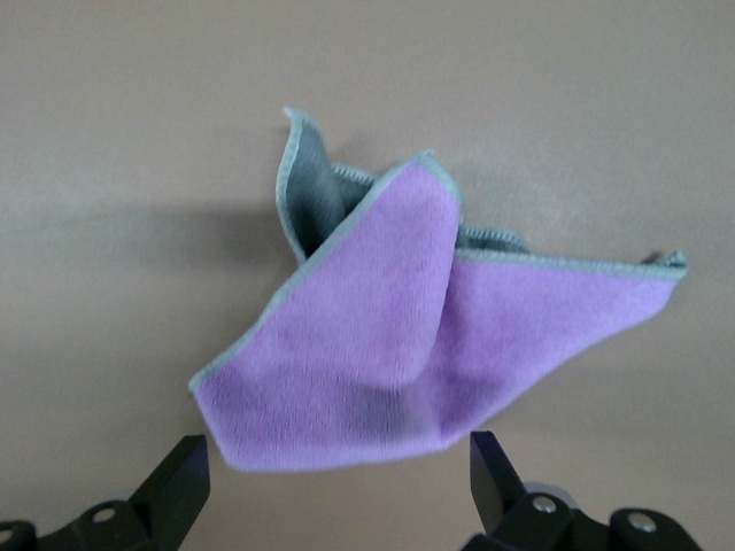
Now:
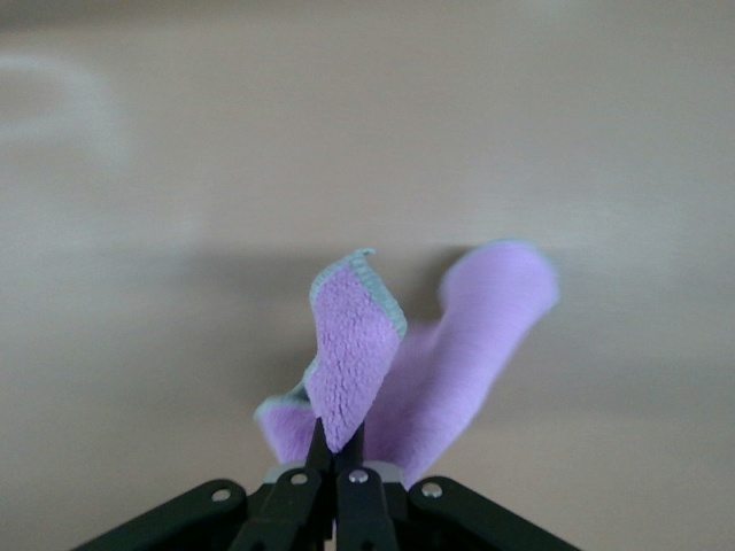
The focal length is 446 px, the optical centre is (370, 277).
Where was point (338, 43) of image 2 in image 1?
out of view
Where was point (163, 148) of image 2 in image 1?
out of view
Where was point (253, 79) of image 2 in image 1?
out of view
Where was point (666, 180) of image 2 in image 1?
[490, 71]
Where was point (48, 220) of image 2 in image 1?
out of view
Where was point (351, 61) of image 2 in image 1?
out of view
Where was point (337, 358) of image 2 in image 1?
moved
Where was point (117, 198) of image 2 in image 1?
out of view
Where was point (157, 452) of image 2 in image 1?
out of view
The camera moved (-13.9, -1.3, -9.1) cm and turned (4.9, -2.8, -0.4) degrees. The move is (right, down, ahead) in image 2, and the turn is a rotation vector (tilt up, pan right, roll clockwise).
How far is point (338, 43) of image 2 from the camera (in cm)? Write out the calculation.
Same point in image 1: out of view, so can't triangulate
Depth by eye ≈ 33.4 cm
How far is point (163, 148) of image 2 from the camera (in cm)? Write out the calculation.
Same point in image 1: out of view, so can't triangulate
Depth by eye ≈ 35.0 cm
